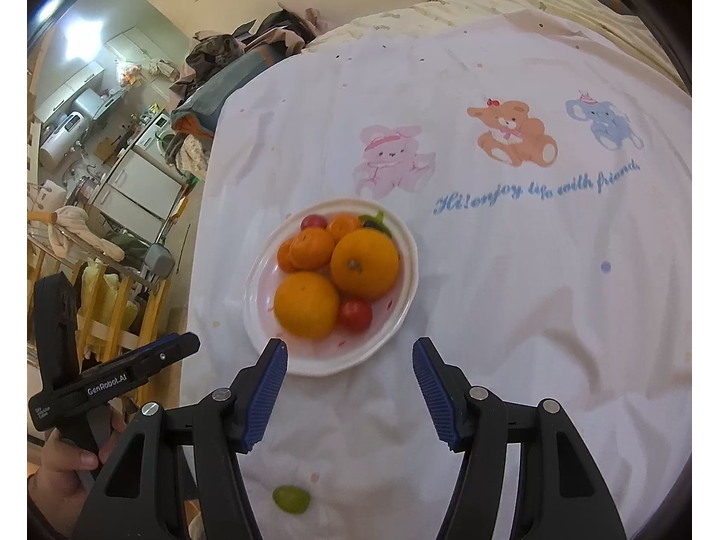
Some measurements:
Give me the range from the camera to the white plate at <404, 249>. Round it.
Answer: Roughly 0.24 m.
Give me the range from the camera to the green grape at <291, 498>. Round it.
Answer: 0.15 m, roughly.
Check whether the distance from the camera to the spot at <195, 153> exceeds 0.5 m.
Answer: Yes
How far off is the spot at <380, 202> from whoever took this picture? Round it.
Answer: I'd say 0.29 m.
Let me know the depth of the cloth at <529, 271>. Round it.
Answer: Estimated at 0.18 m.
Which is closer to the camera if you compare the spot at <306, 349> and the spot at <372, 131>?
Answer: The spot at <306, 349> is closer to the camera.
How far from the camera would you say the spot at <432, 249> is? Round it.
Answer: It's roughly 0.23 m from the lens.
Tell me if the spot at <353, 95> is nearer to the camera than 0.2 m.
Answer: No
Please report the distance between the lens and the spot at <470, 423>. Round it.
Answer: Roughly 0.06 m.
